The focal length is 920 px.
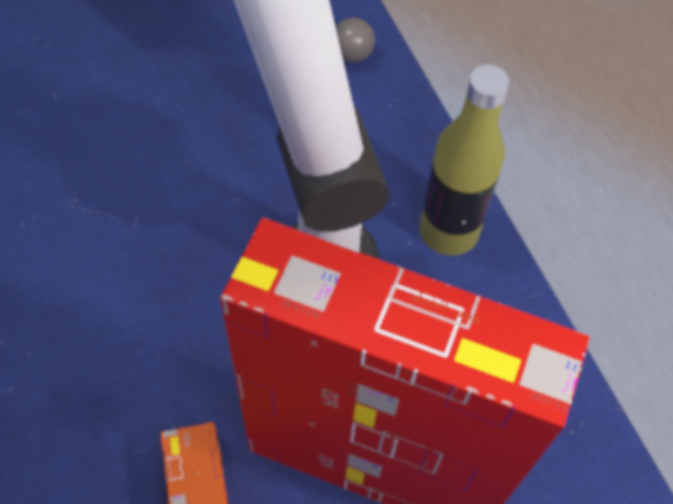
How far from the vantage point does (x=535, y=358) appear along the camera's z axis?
52.0 centimetres

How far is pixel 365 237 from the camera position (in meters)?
0.87

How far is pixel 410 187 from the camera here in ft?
3.08

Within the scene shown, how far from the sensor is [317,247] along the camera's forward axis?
0.55 meters

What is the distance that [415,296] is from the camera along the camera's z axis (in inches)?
21.15

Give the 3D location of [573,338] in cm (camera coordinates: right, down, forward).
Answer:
(13.7, 5.0, 52.7)

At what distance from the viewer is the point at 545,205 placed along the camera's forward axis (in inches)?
80.86

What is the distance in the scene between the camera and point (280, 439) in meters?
0.74

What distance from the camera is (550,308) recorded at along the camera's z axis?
87.6cm

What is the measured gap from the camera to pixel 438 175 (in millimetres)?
804
